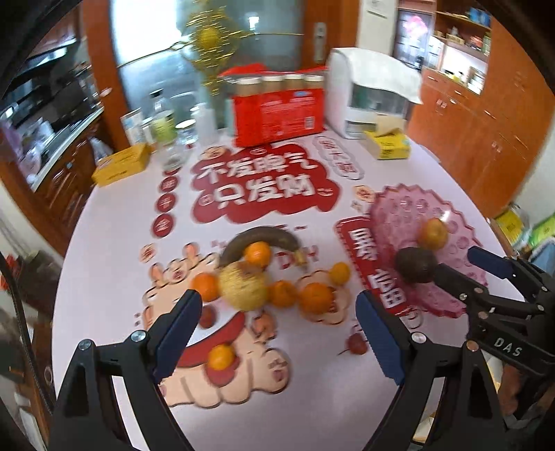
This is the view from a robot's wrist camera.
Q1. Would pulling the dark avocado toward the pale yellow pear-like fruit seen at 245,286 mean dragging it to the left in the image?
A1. yes

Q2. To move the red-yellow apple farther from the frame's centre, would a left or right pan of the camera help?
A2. left

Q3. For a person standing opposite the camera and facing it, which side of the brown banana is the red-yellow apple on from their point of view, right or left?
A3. left

